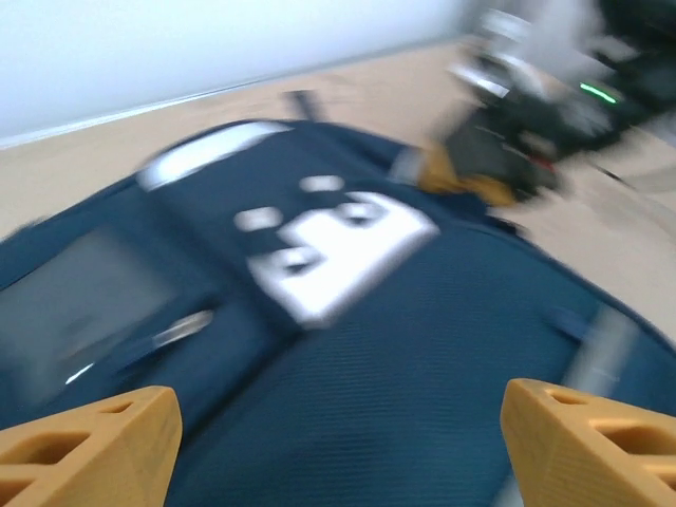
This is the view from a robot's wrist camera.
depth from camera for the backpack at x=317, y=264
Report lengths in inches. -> 9.5
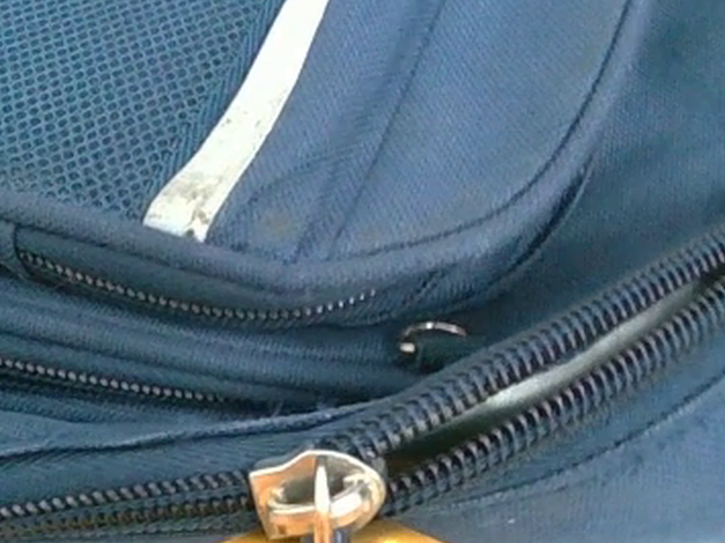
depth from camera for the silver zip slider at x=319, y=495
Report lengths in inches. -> 3.1
